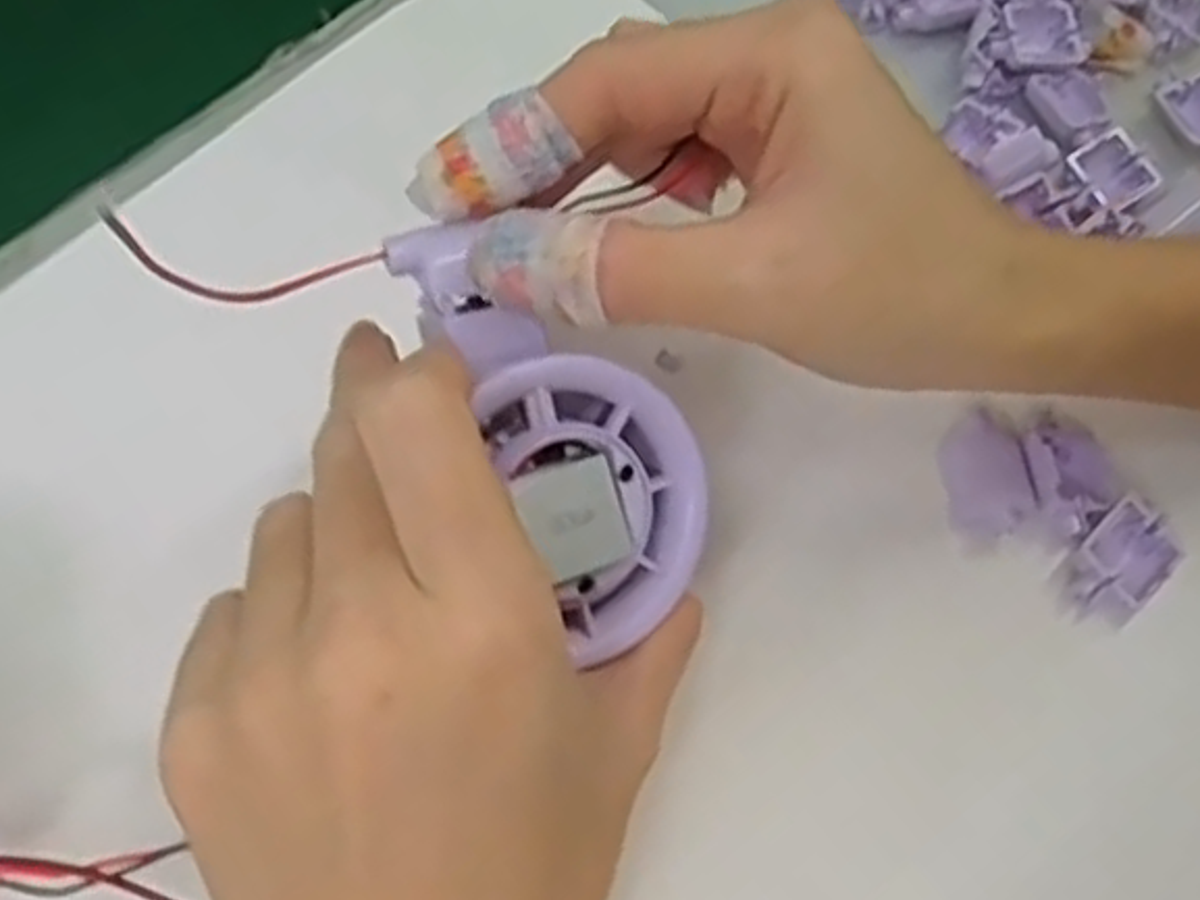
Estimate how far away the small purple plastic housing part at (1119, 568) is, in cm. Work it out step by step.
Endpoints: (1161, 518), (1071, 609)
Physical size ≈ 2.9 cm
Size in the image = √((1161 − 1071)² + (609 − 518)²) = 128 px
Focal length ≈ 1220 px
Distance from the camera = focal length × physical size ÷ size in the image = 1220 × 2.9 ÷ 128 = 27.6 cm
